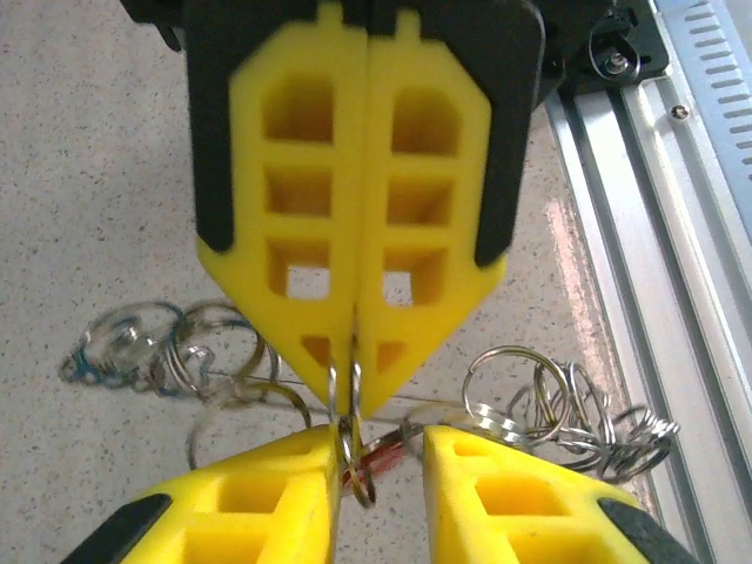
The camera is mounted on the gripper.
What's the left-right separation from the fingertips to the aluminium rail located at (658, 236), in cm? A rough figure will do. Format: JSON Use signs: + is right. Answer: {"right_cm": 16}
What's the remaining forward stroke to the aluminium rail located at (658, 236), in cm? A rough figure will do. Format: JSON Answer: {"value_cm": 19}
